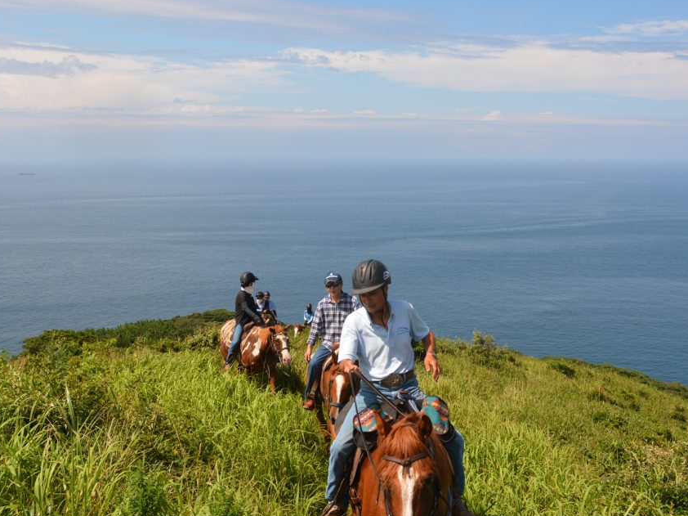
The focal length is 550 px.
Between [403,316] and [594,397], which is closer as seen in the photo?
[403,316]

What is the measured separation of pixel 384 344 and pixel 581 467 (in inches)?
178

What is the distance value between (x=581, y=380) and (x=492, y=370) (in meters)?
5.75

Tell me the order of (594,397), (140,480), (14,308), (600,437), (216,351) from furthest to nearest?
(14,308)
(594,397)
(216,351)
(600,437)
(140,480)

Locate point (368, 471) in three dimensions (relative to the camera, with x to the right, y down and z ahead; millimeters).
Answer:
(229, 2019, 5189)

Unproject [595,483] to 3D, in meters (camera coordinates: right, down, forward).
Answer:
(3.12, 2.81, 6.99)

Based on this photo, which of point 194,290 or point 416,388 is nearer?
point 416,388

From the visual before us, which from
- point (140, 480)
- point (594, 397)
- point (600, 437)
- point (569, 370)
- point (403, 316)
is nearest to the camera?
point (140, 480)

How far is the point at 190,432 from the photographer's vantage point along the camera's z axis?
725cm

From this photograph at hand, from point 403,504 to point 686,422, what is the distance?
67.9 ft

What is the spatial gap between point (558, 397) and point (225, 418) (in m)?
13.0

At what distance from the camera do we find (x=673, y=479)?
7037 millimetres

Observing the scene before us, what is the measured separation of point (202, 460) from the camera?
23.0ft

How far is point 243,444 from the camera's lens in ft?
23.8

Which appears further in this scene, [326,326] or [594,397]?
[594,397]

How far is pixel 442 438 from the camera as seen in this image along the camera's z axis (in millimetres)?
5359

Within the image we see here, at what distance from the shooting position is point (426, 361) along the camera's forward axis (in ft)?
19.2

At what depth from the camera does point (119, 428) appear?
6523 mm

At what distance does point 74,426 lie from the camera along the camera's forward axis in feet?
19.6

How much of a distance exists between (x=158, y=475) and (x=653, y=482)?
5903mm

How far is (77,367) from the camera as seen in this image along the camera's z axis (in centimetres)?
854

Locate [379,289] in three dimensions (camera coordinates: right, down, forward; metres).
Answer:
(0.35, 0.33, 5.53)

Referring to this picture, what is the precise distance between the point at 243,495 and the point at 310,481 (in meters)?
1.45
